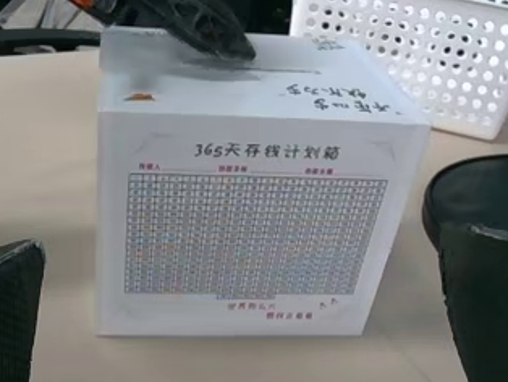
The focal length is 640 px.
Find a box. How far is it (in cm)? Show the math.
Location: (256, 178)
Endpoints: (100, 181), (410, 185)
Apparent size = sqrt((410 - 100)^2 + (185 - 181)^2) = 310 px
Physical size ≈ 16.5 cm
Depth = focal length * physical size / apparent size = 640 * 16.5 / 310 = 34.1 cm
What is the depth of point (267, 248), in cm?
35.7
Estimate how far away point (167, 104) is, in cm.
32.2
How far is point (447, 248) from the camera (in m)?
0.104
